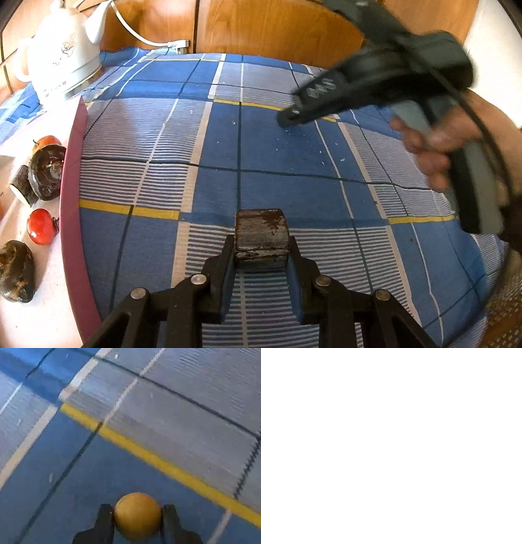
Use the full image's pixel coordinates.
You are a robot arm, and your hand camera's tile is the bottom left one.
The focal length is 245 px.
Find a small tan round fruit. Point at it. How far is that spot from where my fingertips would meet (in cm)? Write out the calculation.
Where the fingertips would meet: pixel (138, 513), depth ≈ 12.9 cm
Small tan round fruit: pixel (137, 515), depth ≈ 10.8 cm
Forward = object depth - fingertip depth = 10.8 - 12.9 = -2.1 cm
Right of the fingertips ≈ -0.1 cm
Down from the fingertips ≈ -0.5 cm
Distance = sqrt(forward^2 + right^2 + down^2) = sqrt((-2.1)^2 + (-0.1)^2 + (-0.5)^2) = 2.2 cm
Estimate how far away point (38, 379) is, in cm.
17.5
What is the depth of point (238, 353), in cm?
17.3
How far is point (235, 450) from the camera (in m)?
0.143
